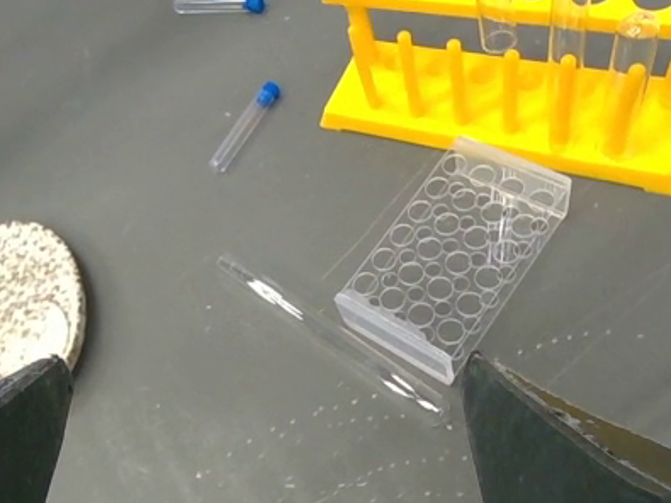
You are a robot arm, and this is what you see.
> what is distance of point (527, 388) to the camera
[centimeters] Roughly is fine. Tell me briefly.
Point (527, 388) lies at roughly 12 centimeters from the camera.
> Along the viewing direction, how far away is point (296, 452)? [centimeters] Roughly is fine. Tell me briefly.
In this image, the depth of point (296, 452) is roughly 38 centimeters.
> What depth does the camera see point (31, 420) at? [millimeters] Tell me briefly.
The distance from the camera to point (31, 420) is 121 millimeters.
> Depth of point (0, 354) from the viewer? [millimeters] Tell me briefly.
Looking through the camera, point (0, 354) is about 456 millimeters away.
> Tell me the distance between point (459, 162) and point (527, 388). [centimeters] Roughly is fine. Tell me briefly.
Point (459, 162) and point (527, 388) sit about 31 centimeters from each other.
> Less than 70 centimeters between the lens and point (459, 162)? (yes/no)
yes
